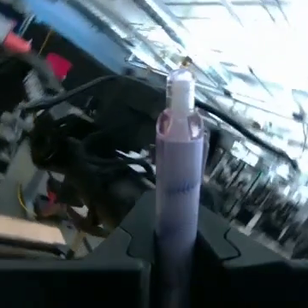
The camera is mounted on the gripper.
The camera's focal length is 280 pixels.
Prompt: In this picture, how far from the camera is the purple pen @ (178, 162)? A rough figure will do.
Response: It's 7 centimetres away.

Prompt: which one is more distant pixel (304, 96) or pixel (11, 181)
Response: Pixel (304, 96) is further away.

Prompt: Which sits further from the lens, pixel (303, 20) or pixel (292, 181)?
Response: Pixel (292, 181) is the more distant one.

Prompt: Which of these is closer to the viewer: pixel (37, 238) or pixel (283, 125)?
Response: pixel (37, 238)

